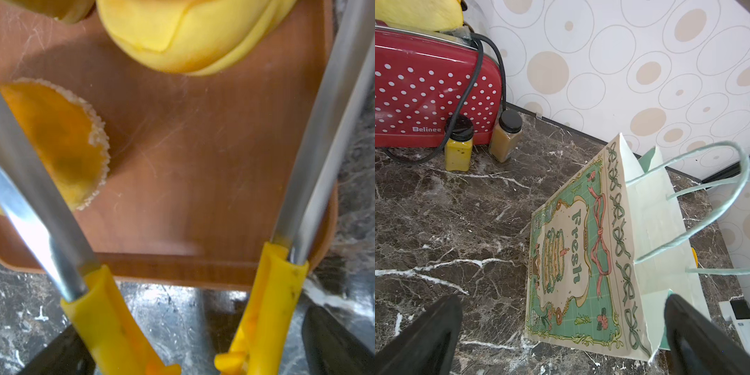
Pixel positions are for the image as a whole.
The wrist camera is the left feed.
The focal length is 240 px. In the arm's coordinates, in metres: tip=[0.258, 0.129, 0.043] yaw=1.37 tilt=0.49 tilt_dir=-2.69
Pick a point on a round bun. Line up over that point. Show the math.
Round bun: at (187, 24)
Where the gripper would land: (220, 289)
Gap right in the picture ~ -0.002 m
Gap up in the picture ~ 0.098 m
Picture right, in the arm's axes = (cos(yaw), sin(yaw)) = (cos(1.37), sin(1.37)) = (0.199, 0.980)
Picture up, in the arm's axes = (-sin(yaw), cos(yaw)) = (-0.980, 0.199)
Move = gap right * picture right + gap up * picture up = -0.002 * (0.199, 0.980) + 0.098 * (-0.980, 0.199) = (-0.096, 0.018) m
Goal = tip + move = (0.258, 0.129) + (-0.096, 0.018) = (0.162, 0.147) m
Distance to move = sqrt((-0.096)**2 + 0.018**2) = 0.098 m
Lined up to begin with (within 0.02 m)? 0.098 >= 0.02, so no
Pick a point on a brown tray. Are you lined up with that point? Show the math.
Brown tray: at (196, 159)
Where the gripper would land: (220, 289)
Gap right in the picture ~ -0.015 m
Gap up in the picture ~ 0.061 m
Picture right, in the arm's axes = (cos(yaw), sin(yaw)) = (cos(1.37), sin(1.37)) = (0.199, 0.980)
Picture up, in the arm's axes = (-sin(yaw), cos(yaw)) = (-0.980, 0.199)
Move = gap right * picture right + gap up * picture up = -0.015 * (0.199, 0.980) + 0.061 * (-0.980, 0.199) = (-0.063, -0.003) m
Goal = tip + move = (0.258, 0.129) + (-0.063, -0.003) = (0.195, 0.126) m
Distance to move = sqrt((-0.063)**2 + (-0.003)**2) = 0.063 m
Lined up (within 0.02 m)? 0.063 >= 0.02, so no
